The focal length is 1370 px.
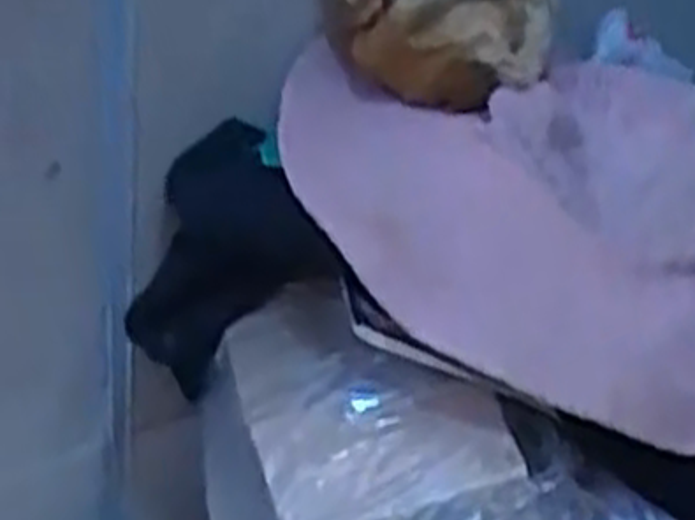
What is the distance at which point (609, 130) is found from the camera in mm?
777

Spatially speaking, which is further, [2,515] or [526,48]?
[2,515]

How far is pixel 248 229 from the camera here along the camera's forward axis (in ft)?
2.50

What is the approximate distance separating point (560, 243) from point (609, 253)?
0.03m

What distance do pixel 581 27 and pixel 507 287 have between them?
19.2cm

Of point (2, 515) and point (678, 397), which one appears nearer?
point (678, 397)

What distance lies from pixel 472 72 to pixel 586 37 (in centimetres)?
7.6

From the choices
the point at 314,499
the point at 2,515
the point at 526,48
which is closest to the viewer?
the point at 314,499

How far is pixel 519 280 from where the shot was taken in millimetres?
660

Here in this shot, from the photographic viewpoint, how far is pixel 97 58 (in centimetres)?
66.1

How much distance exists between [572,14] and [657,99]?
9.0 cm

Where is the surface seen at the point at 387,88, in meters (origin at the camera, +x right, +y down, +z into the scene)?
(0.023, -0.096, 0.762)

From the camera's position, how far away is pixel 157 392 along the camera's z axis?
861 mm

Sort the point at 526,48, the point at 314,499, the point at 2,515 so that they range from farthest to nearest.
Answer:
the point at 2,515 → the point at 526,48 → the point at 314,499

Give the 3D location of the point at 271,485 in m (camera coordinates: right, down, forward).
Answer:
(-0.036, 0.108, 0.663)

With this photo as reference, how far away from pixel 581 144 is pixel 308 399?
0.706 ft

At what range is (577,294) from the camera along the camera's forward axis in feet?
2.20

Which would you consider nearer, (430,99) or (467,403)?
(467,403)

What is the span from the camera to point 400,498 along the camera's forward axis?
646mm

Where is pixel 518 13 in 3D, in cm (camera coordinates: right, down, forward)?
(9.1, -13.2, 72.2)

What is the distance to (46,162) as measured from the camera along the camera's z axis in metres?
0.75

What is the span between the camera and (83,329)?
84.0 cm

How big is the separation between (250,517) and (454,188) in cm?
24.1
